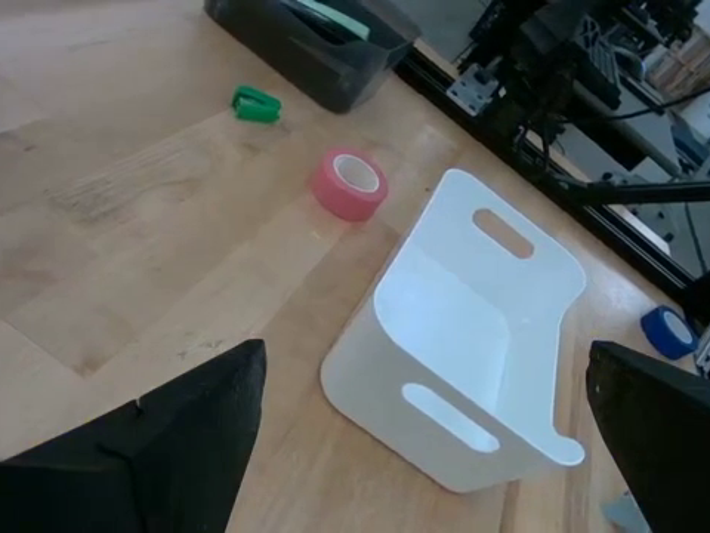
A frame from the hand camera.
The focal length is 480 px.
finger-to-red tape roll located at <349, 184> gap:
285 mm.
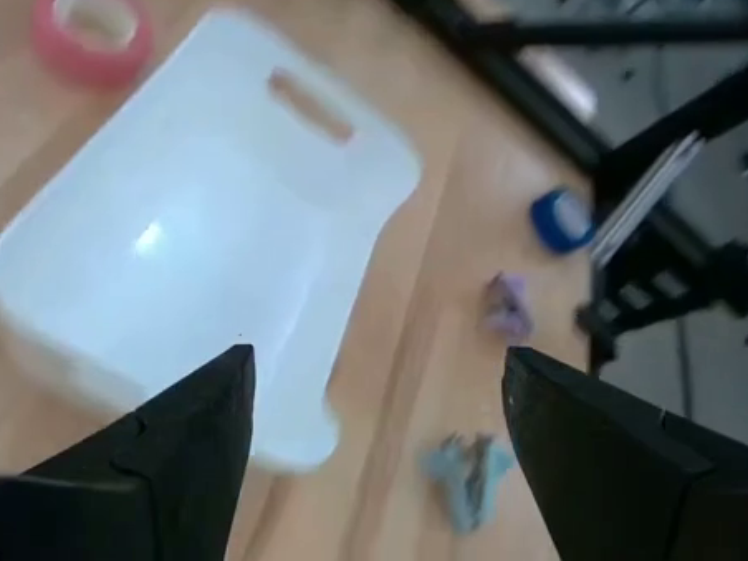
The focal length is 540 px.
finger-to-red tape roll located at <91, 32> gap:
277 mm.
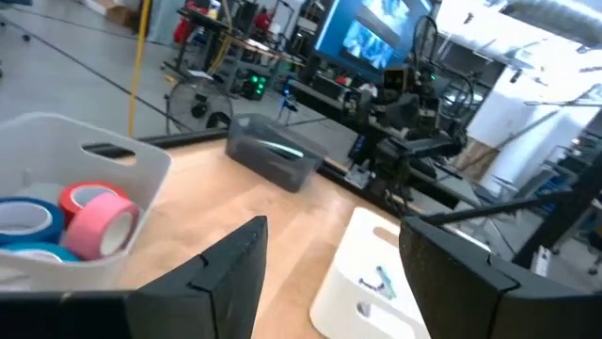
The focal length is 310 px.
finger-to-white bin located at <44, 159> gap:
360 mm.
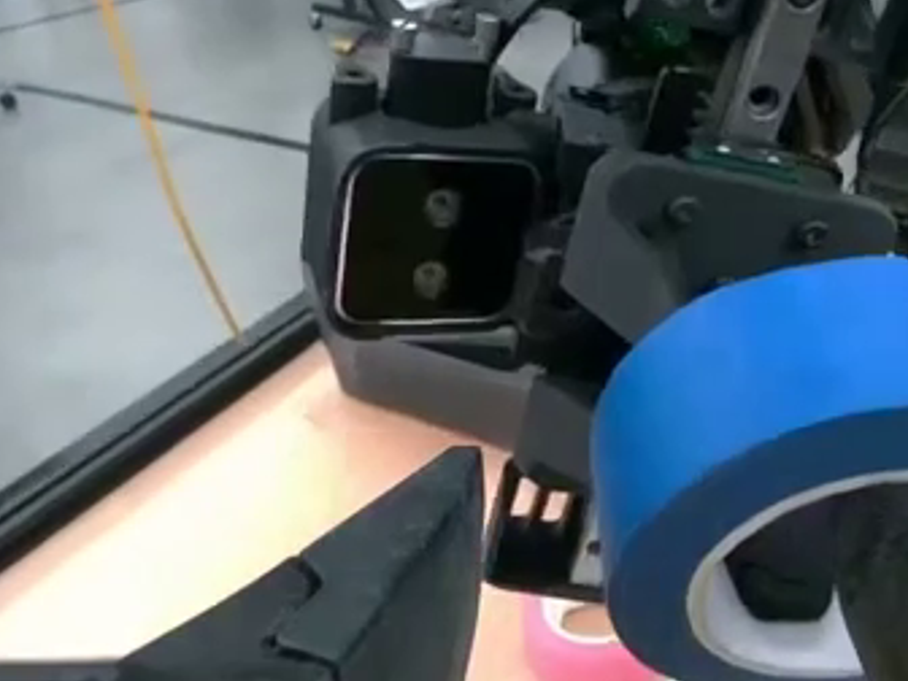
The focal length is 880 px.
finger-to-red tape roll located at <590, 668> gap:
278 mm.
